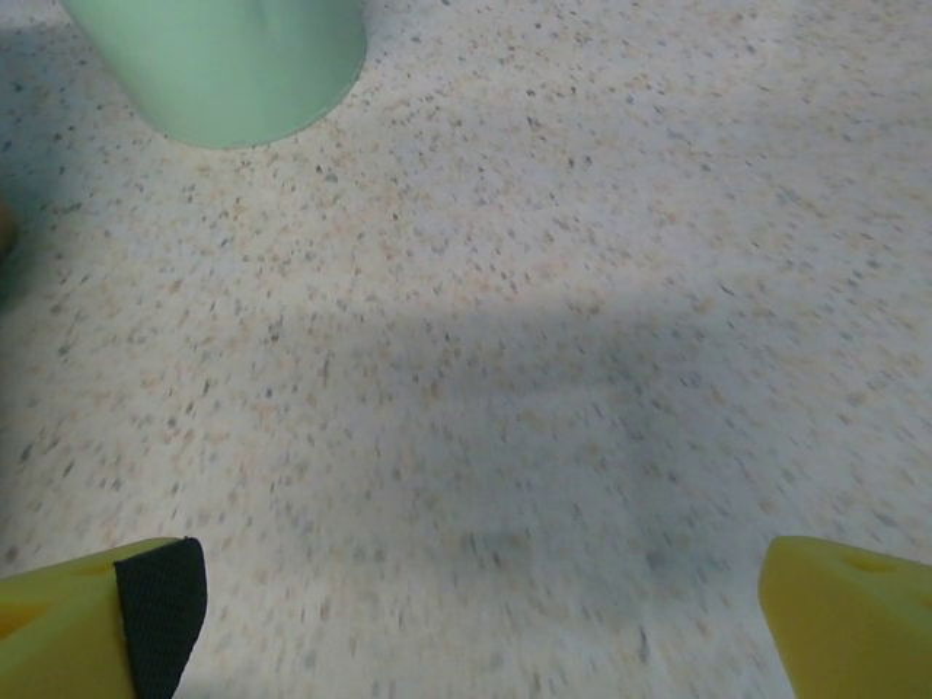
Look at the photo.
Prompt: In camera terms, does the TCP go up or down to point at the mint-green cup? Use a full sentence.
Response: In the wrist camera frame, the gripper points at the mint-green cup by going up.

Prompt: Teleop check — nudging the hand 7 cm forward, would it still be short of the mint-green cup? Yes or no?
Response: yes

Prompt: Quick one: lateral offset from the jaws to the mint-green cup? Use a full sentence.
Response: The arm's lateral step to align the jaws with the mint-green cup is 8.8 cm left.

